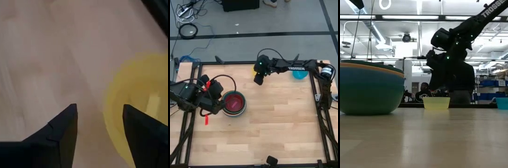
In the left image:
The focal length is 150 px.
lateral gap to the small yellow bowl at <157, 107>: 7.7 cm to the right.
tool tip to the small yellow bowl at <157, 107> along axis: 6.3 cm.
